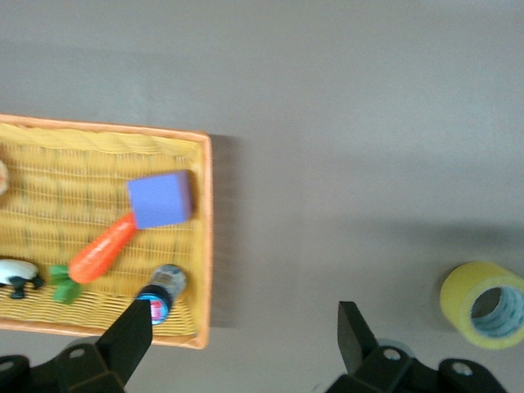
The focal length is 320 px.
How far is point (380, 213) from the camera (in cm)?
45.1
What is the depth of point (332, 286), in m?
0.474
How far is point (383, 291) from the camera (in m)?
0.475
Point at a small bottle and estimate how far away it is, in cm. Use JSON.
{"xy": [164, 290], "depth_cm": 39.5}
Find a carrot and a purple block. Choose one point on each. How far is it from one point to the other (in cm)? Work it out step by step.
Carrot: at (102, 250), depth ≈ 42.3 cm
Purple block: at (160, 199), depth ≈ 38.1 cm
Difference in the image plane ≈ 11.4 cm
Depth difference = 42.3 - 38.1 = 4.2 cm
Distance = √(difference in the image plane² + depth difference²) = √(11.4² + 4.2²) = 12.1 cm
